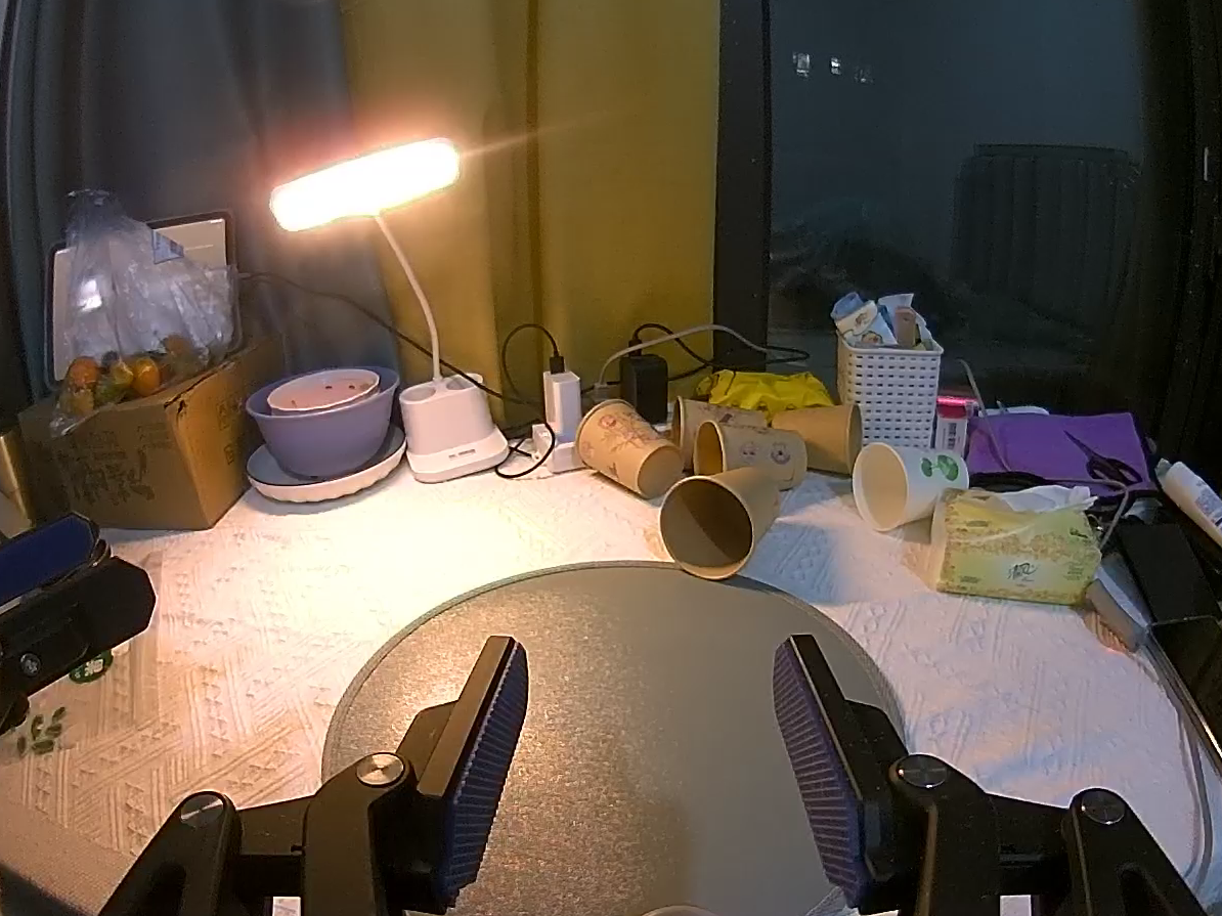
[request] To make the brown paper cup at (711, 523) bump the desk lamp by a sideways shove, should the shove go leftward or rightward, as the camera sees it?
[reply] leftward
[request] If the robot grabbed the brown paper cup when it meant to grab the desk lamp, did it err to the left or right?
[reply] right
